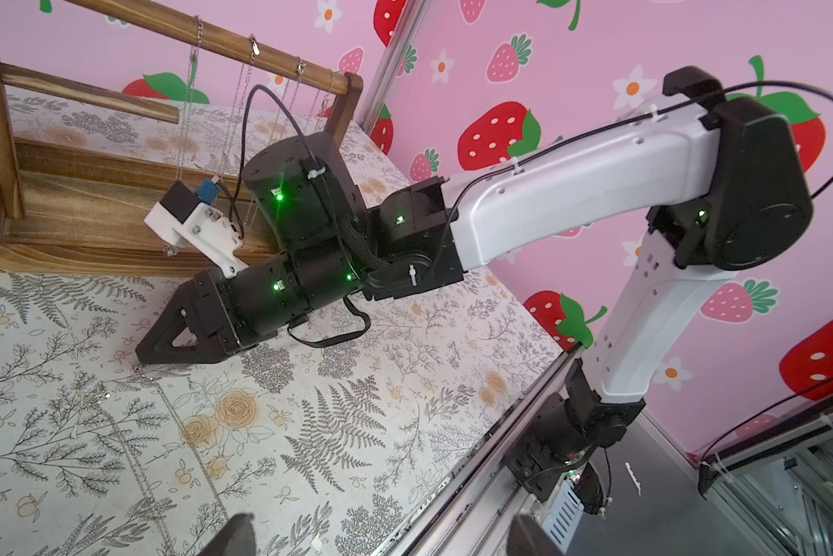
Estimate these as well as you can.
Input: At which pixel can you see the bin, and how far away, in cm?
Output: Not visible
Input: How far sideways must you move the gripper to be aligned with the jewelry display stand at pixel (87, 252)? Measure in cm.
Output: Left by 30.1 cm
